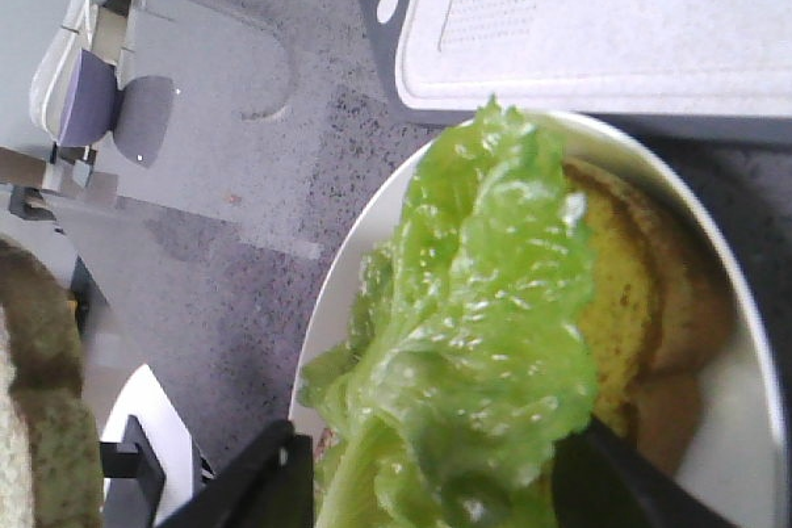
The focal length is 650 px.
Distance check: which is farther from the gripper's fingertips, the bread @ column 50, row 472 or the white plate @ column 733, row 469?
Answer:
The bread
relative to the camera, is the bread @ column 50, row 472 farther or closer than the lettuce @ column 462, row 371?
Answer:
Farther
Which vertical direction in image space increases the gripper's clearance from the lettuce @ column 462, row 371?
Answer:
Down
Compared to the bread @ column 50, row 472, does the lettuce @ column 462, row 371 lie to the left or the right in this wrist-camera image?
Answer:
Right
